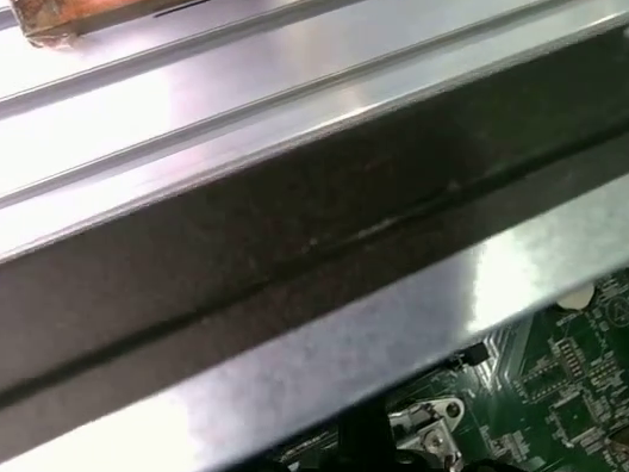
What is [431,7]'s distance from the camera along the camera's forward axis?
23.3cm

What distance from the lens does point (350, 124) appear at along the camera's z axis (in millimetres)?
218

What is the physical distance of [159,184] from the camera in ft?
0.68

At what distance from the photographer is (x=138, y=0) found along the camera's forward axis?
0.21 m

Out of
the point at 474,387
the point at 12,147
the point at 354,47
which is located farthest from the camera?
the point at 354,47

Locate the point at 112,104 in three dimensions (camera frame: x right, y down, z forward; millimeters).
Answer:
(-88, -58, 211)

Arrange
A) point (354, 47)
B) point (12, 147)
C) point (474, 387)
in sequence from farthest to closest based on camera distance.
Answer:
1. point (354, 47)
2. point (12, 147)
3. point (474, 387)

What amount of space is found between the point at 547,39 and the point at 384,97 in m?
0.09

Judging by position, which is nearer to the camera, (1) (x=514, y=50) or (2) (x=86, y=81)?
(2) (x=86, y=81)

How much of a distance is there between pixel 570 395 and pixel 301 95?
17.3 cm

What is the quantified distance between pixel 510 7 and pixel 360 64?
0.285 feet

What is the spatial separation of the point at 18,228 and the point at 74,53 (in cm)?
8.0

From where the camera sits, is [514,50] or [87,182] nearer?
[87,182]

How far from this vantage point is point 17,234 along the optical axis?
0.20 m

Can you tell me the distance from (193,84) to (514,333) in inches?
6.90

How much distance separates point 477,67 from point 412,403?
0.16m

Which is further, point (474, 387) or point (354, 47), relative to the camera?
point (354, 47)

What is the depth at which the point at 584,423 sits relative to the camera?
18.4 centimetres

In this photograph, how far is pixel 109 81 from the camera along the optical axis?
0.694 ft

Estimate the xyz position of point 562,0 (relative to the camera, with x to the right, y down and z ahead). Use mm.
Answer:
(130, -123, 240)

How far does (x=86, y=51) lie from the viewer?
21.2 cm

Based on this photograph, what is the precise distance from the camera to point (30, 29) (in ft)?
0.67

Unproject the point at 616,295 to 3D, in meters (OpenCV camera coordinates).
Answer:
(0.129, 0.025, 0.194)
